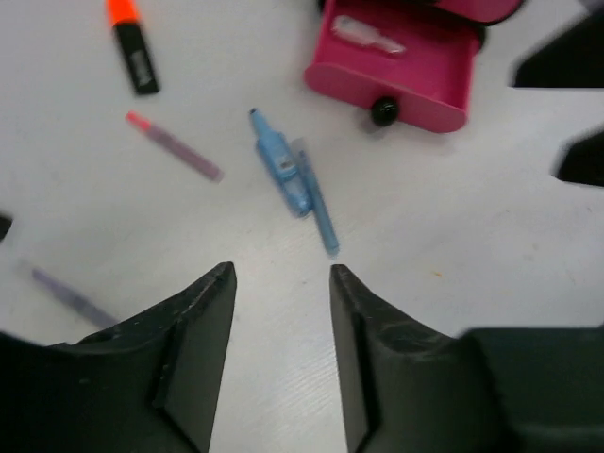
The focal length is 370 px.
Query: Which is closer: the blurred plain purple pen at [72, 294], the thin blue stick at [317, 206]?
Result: The blurred plain purple pen.
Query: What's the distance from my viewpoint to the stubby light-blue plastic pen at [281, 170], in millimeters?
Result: Around 349 mm.
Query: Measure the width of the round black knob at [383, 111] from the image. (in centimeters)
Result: Around 2.8 cm.
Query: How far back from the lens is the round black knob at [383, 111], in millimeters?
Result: Around 370 mm.
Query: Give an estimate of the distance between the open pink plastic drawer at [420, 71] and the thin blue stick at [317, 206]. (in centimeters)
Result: Around 21.5 cm.
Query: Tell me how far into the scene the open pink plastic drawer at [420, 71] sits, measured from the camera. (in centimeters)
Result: Around 42.4 cm.
